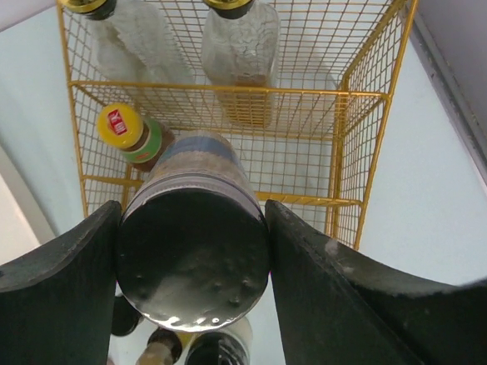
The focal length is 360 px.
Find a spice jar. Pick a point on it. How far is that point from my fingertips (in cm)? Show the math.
Where the fingertips would meet: pixel (194, 207), depth ≈ 14.9 cm
Spice jar: pixel (193, 257), depth ≈ 11.6 cm
Forward = object depth - fingertip depth = 11.6 - 14.9 = -3.3 cm
Right of the fingertips ≈ 0.0 cm
Down from the fingertips ≈ 1.2 cm
Distance = sqrt(forward^2 + right^2 + down^2) = sqrt((-3.3)^2 + 0.0^2 + 1.2^2) = 3.5 cm
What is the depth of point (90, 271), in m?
0.094
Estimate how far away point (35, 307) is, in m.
0.062
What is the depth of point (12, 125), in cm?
53.5
